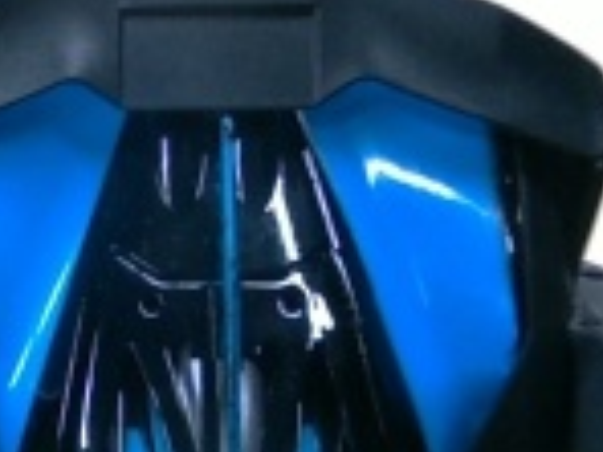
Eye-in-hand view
- Tell me the distance from the camera to the spot at <315, 217>. Report lengths in centimetres.
- 7.8 cm
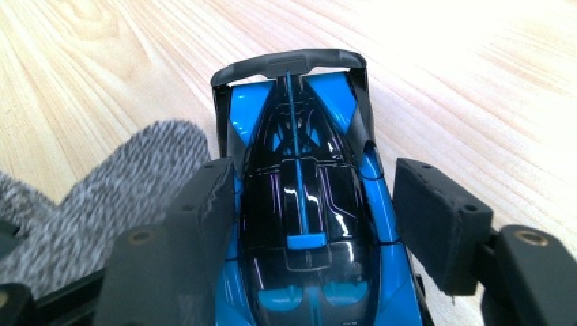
- Tell me the distance from the camera to the spot at <162, 63>. Report lengths in centimetres.
- 19.2 cm
